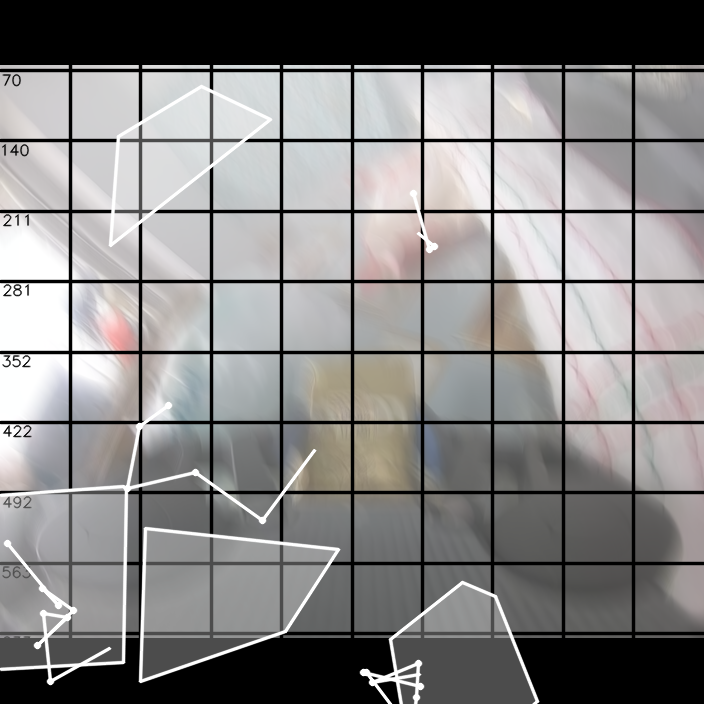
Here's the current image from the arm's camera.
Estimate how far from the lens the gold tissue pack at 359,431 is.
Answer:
0.11 m
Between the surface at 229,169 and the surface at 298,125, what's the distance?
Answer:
0.51 m
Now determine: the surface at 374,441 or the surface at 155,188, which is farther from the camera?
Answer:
the surface at 155,188
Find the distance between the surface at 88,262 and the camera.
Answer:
1.51 m
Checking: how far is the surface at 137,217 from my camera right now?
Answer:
1.44 m
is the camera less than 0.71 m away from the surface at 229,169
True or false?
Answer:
false
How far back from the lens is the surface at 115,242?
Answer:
1.57 m
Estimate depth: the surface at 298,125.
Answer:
1.52 m
